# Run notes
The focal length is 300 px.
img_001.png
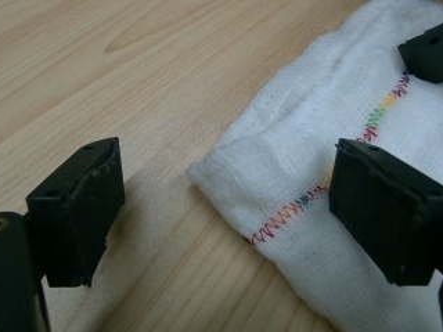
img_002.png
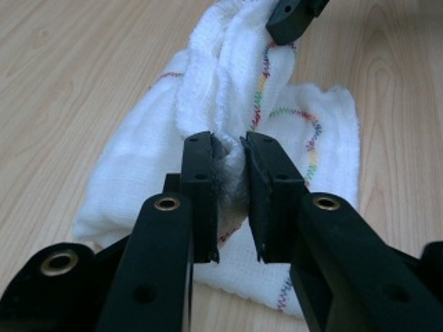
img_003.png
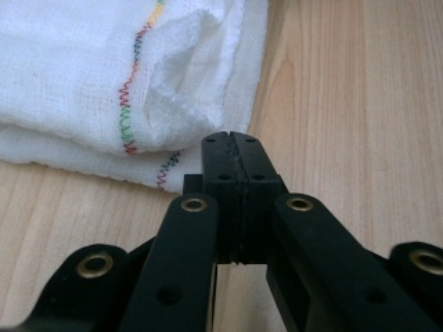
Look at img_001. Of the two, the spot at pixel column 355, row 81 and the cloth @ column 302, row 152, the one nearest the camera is the cloth @ column 302, row 152.
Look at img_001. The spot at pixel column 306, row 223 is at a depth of 8.8 centimetres.
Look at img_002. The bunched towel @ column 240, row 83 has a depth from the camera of 12.0 centimetres.
